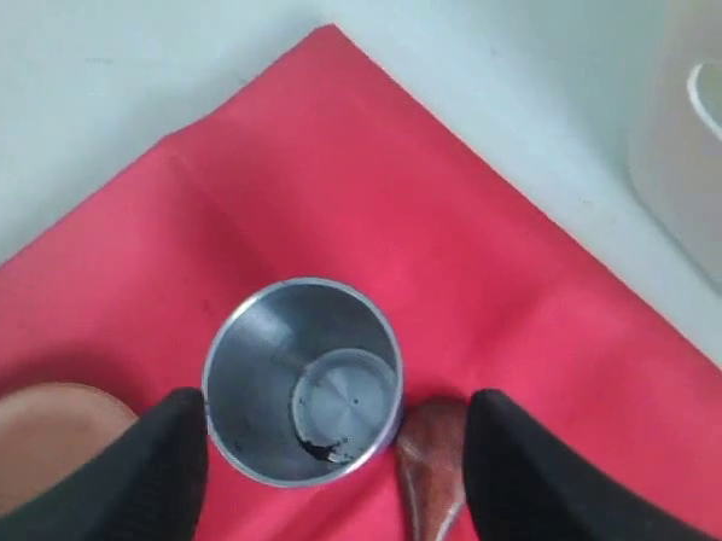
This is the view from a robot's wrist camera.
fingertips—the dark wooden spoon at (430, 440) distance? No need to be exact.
16 cm.

